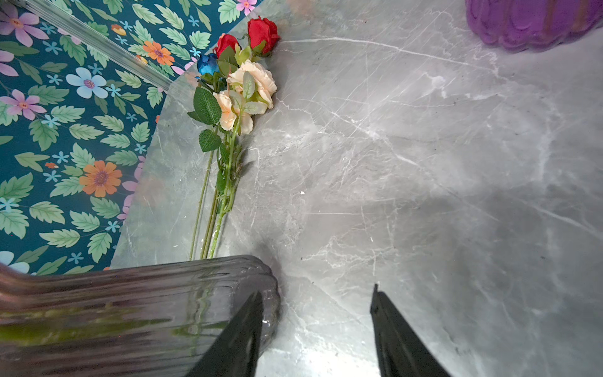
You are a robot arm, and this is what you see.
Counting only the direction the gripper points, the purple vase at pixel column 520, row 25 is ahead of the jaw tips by 12.7 cm.
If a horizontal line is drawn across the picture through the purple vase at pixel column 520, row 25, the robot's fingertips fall below it.
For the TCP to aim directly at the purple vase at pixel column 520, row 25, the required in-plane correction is 15.6 cm right and 11.5 cm up.
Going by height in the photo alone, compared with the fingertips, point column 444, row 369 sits lower.
